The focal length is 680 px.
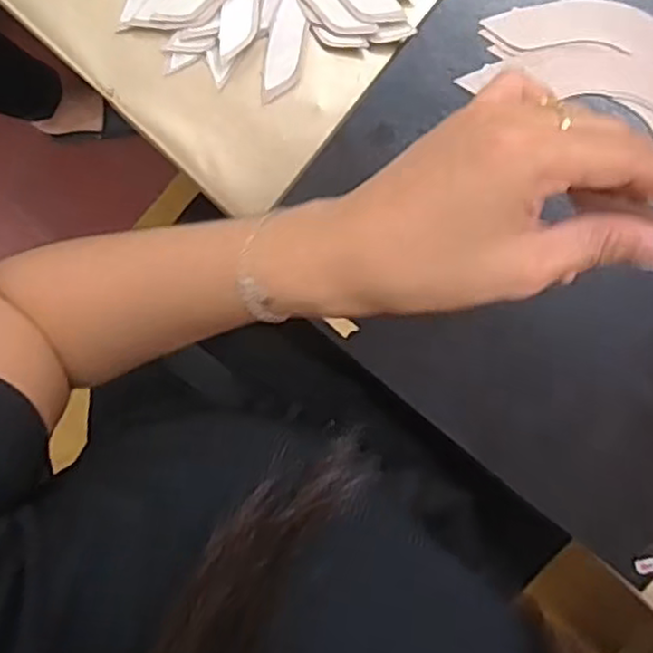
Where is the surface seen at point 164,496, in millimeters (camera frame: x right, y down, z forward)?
(-59, 57, 259)

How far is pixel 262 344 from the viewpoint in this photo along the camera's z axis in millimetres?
509

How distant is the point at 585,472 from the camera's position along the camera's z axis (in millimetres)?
457

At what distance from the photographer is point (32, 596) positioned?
0.20 m

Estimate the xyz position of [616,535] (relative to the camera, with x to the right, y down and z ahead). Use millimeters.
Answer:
(167, 113, 459)

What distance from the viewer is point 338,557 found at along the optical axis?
0.27 meters

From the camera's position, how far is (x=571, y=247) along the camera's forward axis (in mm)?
245

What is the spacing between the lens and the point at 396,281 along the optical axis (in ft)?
0.81

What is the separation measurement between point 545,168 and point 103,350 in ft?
0.71

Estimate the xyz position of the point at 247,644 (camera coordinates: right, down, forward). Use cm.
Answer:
(-2.5, 8.8, 22.5)

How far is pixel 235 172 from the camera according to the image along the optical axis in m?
0.44

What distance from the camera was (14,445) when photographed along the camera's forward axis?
0.27 m

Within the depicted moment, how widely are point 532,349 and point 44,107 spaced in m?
0.87

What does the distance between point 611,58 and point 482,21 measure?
7.7 cm

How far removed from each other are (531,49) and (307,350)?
255 millimetres

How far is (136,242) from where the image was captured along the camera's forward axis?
12.35 inches

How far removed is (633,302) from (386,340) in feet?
0.49
